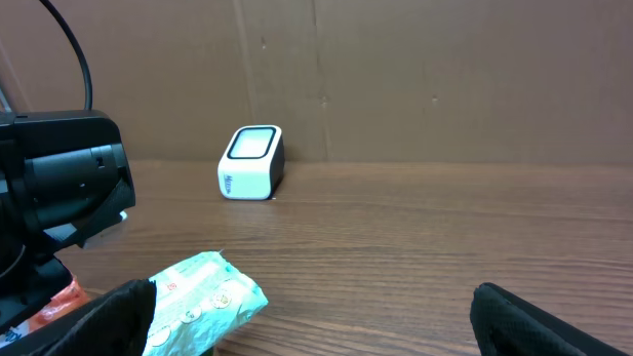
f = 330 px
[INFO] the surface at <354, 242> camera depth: 41.4 centimetres
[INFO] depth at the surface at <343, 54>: 56.0 centimetres
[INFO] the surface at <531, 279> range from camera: 33.2 centimetres
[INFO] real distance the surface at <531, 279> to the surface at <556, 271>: 3.1 centimetres
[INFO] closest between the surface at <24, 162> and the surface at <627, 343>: the surface at <24, 162>
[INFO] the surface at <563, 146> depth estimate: 53.1 centimetres
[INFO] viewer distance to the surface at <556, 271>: 33.8 centimetres
